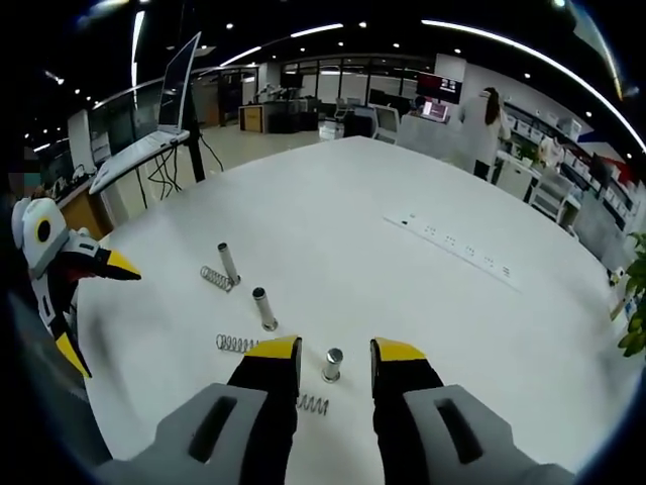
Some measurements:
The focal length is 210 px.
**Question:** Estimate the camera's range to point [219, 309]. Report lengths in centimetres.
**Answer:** I'd estimate 21.6 cm.

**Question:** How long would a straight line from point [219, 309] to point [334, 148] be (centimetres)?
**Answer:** Estimated: 69.1 cm.

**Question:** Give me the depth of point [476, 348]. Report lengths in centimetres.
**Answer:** About 19.0 cm.

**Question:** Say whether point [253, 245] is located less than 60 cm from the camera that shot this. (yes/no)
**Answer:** yes

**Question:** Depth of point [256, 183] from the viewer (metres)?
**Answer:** Maybe 0.466 m.

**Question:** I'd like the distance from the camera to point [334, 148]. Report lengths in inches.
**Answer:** Roughly 28.8 in from the viewpoint.

